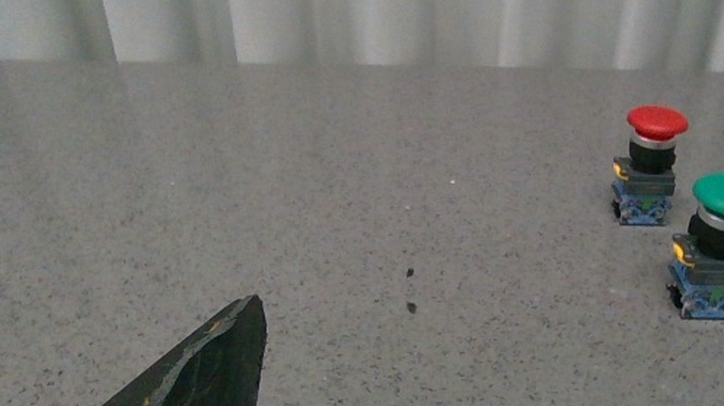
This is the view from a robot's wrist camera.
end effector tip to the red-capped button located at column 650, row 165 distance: 31.1 cm
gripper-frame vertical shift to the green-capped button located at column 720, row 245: Down by 10.5 cm
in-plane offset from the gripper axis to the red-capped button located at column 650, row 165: Right by 12.9 cm, down by 10.9 cm
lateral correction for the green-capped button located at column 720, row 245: Right
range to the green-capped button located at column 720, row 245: 29.7 cm
